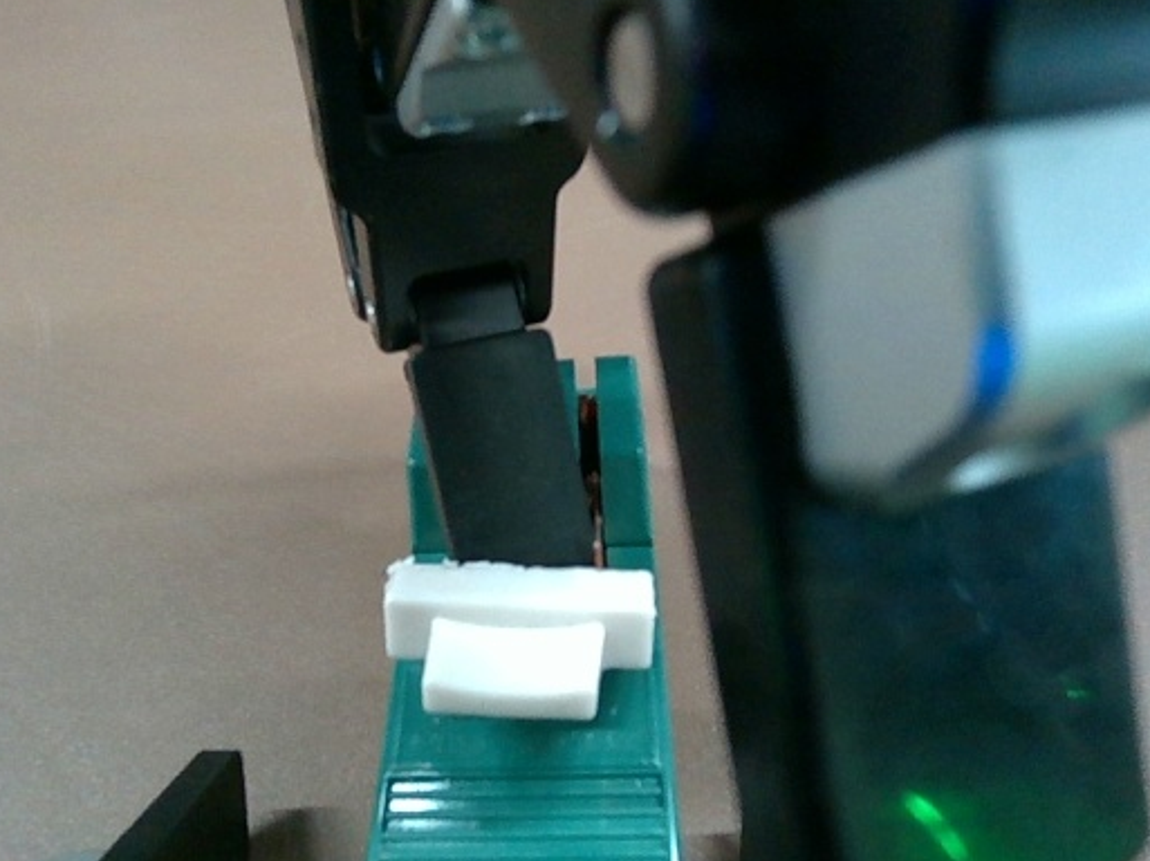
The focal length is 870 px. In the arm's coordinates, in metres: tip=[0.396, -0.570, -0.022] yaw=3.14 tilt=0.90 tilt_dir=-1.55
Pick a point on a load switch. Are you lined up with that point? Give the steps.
Load switch: at (527, 857)
Spot straight below the gripper: (499, 804)
Offset right in the picture: about 0.008 m
Offset up in the picture: about -0.028 m
Picture right, in the arm's axes = (cos(yaw), sin(yaw)) = (cos(3.14), sin(3.14)) = (-1.000, 0.002)
Picture up, in the arm's axes = (-sin(yaw), cos(yaw)) = (-0.002, -1.000)
Move = offset right * picture right + offset up * picture up = 0.008 * (-1.000, 0.002) + (-0.028) * (-0.002, -1.000) = (-0.008, 0.028) m
Goal = tip + move = (0.396, -0.570) + (-0.008, 0.028) = (0.388, -0.542) m
Distance to move = sqrt((-0.008)^2 + 0.028^2) = 0.029 m
Lined up (within 0.02 m)? 0.029 >= 0.02, so no
